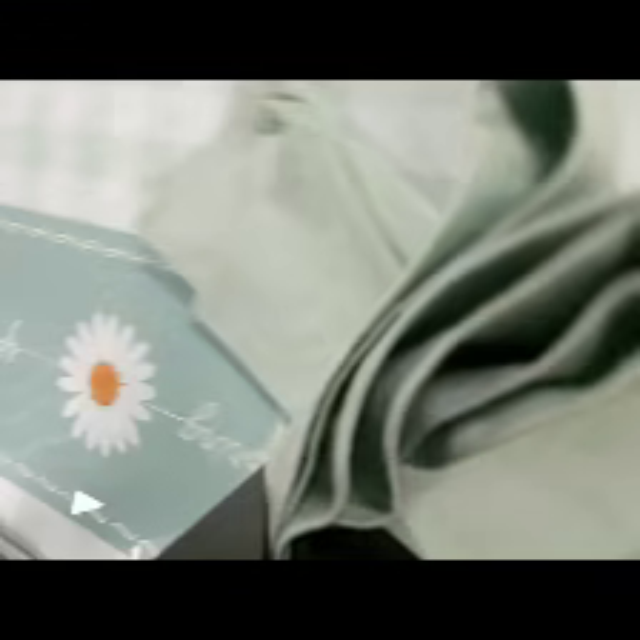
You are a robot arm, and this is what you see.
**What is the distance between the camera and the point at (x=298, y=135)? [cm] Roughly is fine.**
approximately 46cm

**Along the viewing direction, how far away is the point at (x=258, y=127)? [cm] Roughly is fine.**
approximately 48cm

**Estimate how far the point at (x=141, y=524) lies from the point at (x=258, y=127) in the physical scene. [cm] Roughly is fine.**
approximately 34cm

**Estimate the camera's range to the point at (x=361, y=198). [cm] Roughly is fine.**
approximately 44cm

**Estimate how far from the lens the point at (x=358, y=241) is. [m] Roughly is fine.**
approximately 0.44m

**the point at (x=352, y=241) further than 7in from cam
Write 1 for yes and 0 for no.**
1

